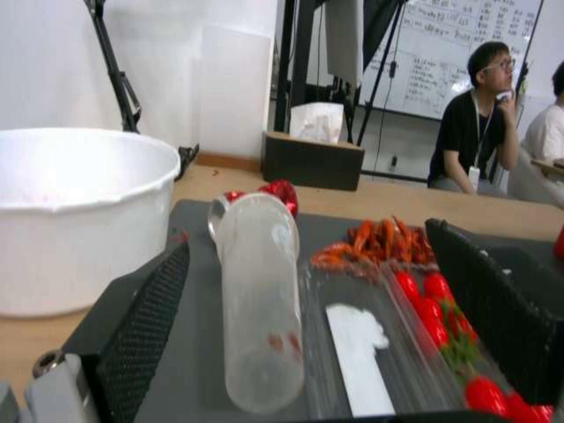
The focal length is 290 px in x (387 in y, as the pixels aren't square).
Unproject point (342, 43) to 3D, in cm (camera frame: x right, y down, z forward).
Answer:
(28.0, -58.8, 130.0)

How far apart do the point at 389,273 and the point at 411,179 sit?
2916mm

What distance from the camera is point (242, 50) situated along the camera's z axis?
629 mm

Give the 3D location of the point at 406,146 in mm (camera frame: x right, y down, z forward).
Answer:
(1273, -515, 2879)

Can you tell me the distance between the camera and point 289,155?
0.637 metres

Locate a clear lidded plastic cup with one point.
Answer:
(258, 295)

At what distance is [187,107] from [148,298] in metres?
0.677

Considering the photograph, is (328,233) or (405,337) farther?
(328,233)

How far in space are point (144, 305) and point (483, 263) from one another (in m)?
0.104

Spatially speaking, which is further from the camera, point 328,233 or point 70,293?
point 328,233

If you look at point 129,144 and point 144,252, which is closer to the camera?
point 144,252

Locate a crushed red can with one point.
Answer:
[282, 194]

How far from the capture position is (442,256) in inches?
4.27

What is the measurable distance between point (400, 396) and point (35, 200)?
44.6 cm

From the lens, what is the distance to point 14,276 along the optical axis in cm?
23.7

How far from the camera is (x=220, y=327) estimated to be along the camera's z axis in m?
0.282

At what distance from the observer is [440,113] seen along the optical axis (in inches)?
102.26

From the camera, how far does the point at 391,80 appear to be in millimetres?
2450

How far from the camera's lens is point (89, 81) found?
664 mm
